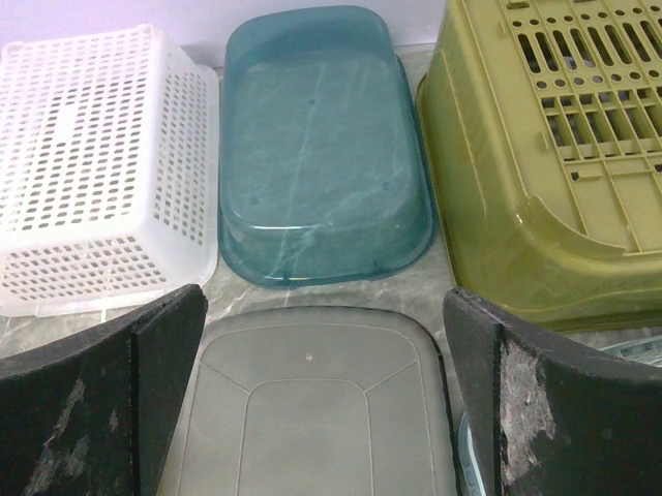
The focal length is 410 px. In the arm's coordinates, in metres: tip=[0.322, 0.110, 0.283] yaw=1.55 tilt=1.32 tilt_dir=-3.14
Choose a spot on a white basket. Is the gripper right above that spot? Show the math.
White basket: pixel (93, 155)
Spot straight below the gripper: (357, 371)
Error right in the picture: about -0.260 m
Error up in the picture: about 0.205 m
Picture right, in the arm's axes = (cos(yaw), sin(yaw)) = (cos(1.55), sin(1.55)) = (0.021, 1.000)
Picture up, in the arm's axes = (-sin(yaw), cos(yaw)) = (-1.000, 0.021)
Move = error right * picture right + error up * picture up = -0.260 * (0.021, 1.000) + 0.205 * (-1.000, 0.021) = (-0.210, -0.256) m
Target = tip + move = (0.322, 0.110) + (-0.210, -0.256) = (0.112, -0.146) m
Distance to move = sqrt((-0.210)^2 + (-0.256)^2) = 0.331 m
Lined up (within 0.02 m)? 0.331 >= 0.02, so no
